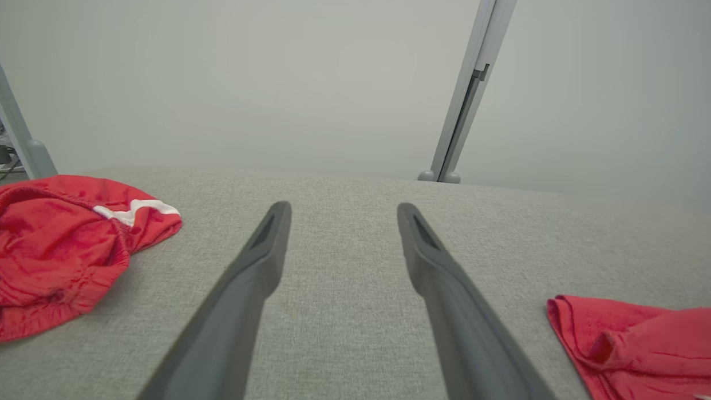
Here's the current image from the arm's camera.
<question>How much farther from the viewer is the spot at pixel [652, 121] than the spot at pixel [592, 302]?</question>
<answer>about 44.6 cm</answer>
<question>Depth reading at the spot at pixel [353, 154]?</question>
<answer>about 69.1 cm</answer>
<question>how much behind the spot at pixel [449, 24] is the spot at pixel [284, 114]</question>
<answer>about 8.9 cm</answer>
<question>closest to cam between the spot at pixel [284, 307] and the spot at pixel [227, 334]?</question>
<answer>the spot at pixel [227, 334]</answer>
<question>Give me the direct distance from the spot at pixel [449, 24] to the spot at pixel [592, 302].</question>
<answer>about 53.5 cm</answer>
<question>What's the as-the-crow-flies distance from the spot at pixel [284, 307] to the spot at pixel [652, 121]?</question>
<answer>about 95.7 cm</answer>
